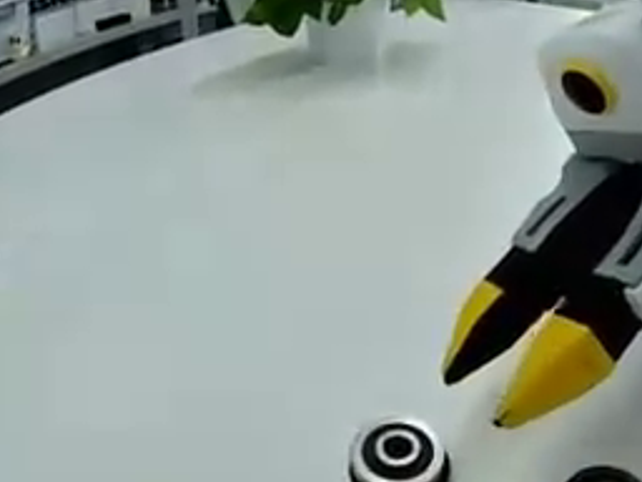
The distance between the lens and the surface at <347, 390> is 274 mm.
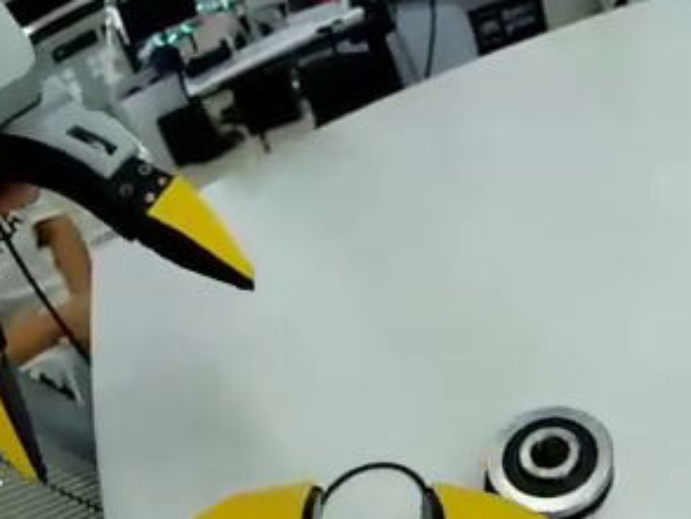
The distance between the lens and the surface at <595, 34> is 632 mm.
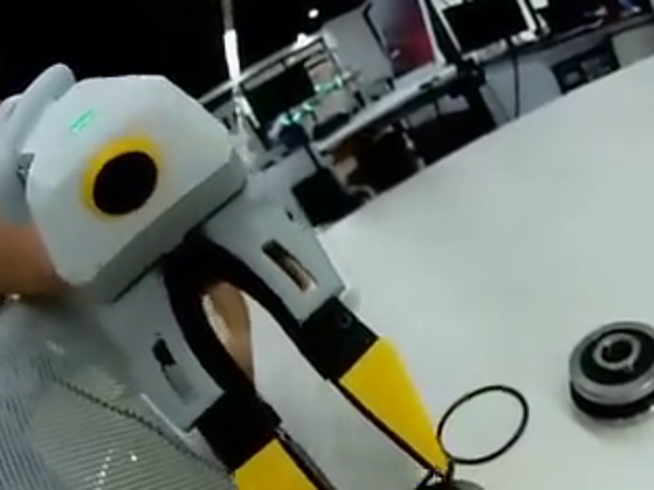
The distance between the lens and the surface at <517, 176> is 405 mm.
